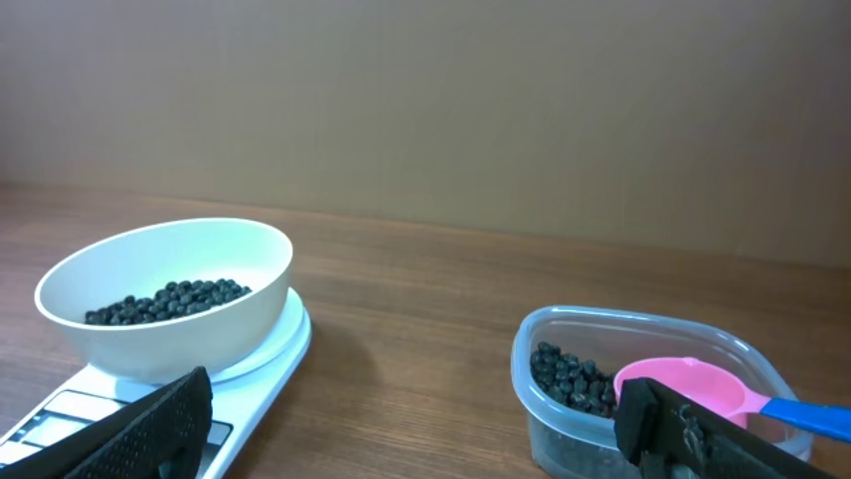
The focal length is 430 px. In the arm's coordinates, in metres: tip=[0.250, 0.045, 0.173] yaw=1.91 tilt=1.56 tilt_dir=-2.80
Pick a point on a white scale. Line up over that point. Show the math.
White scale: pixel (93, 394)
Spot straight below the gripper: below the image
Gap right in the image ≈ -0.232 m
Gap up in the image ≈ 0.156 m
Image right, in the arm's axes = (cos(yaw), sin(yaw)) = (cos(1.91), sin(1.91)) = (-0.333, 0.943)
Image up, in the arm's axes = (-sin(yaw), cos(yaw)) = (-0.943, -0.333)
Move = gap right * image right + gap up * image up = -0.232 * (-0.333, 0.943) + 0.156 * (-0.943, -0.333) = (-0.070, -0.271) m
Goal = tip + move = (0.250, 0.045) + (-0.070, -0.271) = (0.180, -0.226) m
Length of the move = sqrt((-0.070)^2 + (-0.271)^2) = 0.280 m
Lined up to begin with (within 0.02 m)? 0.280 >= 0.02, so no
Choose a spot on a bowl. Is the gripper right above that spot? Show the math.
Bowl: pixel (208, 248)
Spot straight below the gripper: below the image
Gap right in the image ≈ -0.196 m
Gap up in the image ≈ 0.281 m
Image right, in the arm's axes = (cos(yaw), sin(yaw)) = (cos(1.91), sin(1.91)) = (-0.333, 0.943)
Image up, in the arm's axes = (-sin(yaw), cos(yaw)) = (-0.943, -0.333)
Move = gap right * image right + gap up * image up = -0.196 * (-0.333, 0.943) + 0.281 * (-0.943, -0.333) = (-0.200, -0.278) m
Goal = tip + move = (0.250, 0.045) + (-0.200, -0.278) = (0.050, -0.233) m
Length of the move = sqrt((-0.200)^2 + (-0.278)^2) = 0.342 m
Lined up (within 0.02 m)? 0.342 >= 0.02, so no
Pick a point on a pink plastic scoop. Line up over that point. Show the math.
Pink plastic scoop: pixel (698, 379)
Spot straight below the gripper: below the image
Gap right in the image ≈ 0.182 m
Gap up in the image ≈ 0.145 m
Image right, in the arm's axes = (cos(yaw), sin(yaw)) = (cos(1.91), sin(1.91)) = (-0.333, 0.943)
Image up, in the arm's axes = (-sin(yaw), cos(yaw)) = (-0.943, -0.333)
Move = gap right * image right + gap up * image up = 0.182 * (-0.333, 0.943) + 0.145 * (-0.943, -0.333) = (-0.197, 0.123) m
Goal = tip + move = (0.250, 0.045) + (-0.197, 0.123) = (0.053, 0.168) m
Length of the move = sqrt((-0.197)^2 + 0.123^2) = 0.232 m
Lined up to begin with (within 0.02 m)? 0.232 >= 0.02, so no
